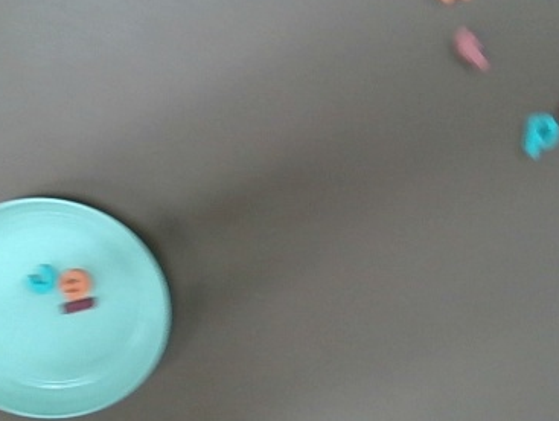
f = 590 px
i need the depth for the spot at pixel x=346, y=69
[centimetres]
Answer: about 48.6cm
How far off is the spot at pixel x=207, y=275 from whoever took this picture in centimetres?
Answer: about 50.7cm
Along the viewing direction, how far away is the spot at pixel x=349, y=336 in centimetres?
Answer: about 54.9cm
